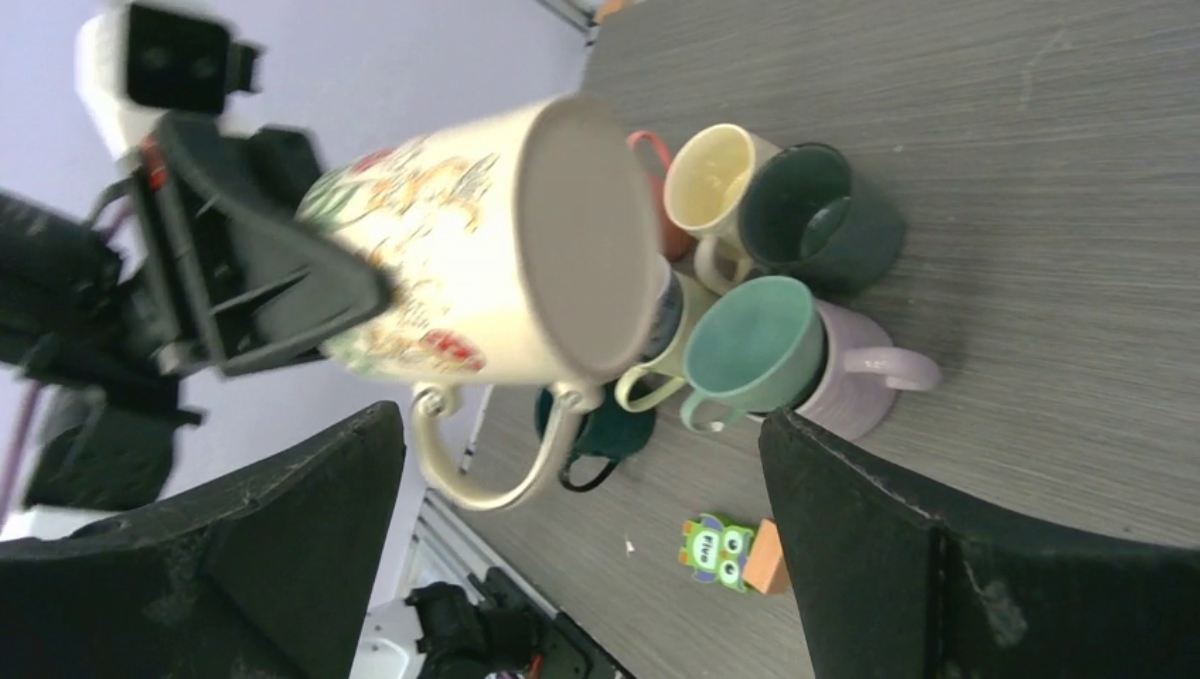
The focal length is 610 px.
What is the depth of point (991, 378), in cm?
38.7
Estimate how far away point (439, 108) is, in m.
0.796
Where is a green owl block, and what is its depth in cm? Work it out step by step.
Location: (713, 552)
Endpoints: (710, 582), (722, 518)
Apparent span = √((722 - 710)² + (582 - 518)²) = 65 px
Actual span ≈ 5.2 cm
Depth = focal length × actual span / apparent span = 610 × 5.2 / 65 = 48.8 cm
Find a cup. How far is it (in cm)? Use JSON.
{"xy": [522, 283], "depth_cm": 17.8}
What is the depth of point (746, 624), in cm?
47.9
